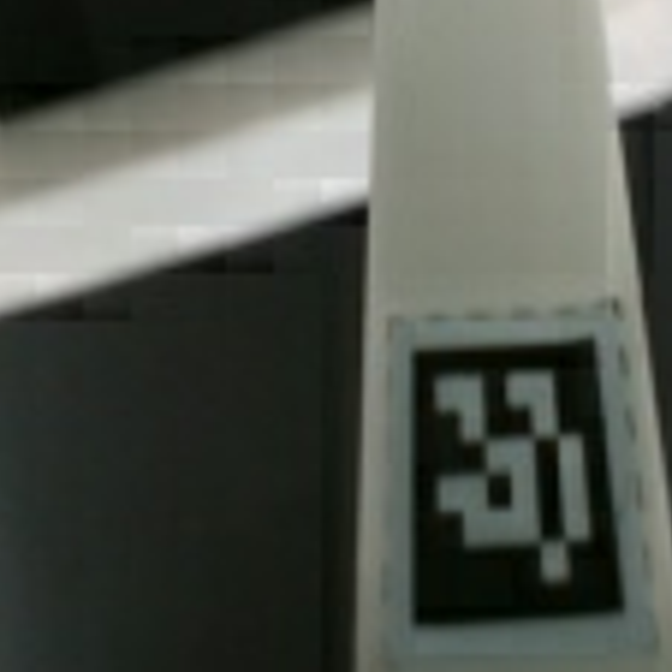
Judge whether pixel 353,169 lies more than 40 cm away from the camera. No
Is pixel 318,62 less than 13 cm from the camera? No
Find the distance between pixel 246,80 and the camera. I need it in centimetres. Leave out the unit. 29.4
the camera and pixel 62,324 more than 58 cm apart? No
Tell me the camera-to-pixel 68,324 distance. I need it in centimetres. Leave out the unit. 33.8
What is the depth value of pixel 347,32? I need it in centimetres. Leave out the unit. 29.1
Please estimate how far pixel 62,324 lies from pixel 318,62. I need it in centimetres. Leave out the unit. 10.9
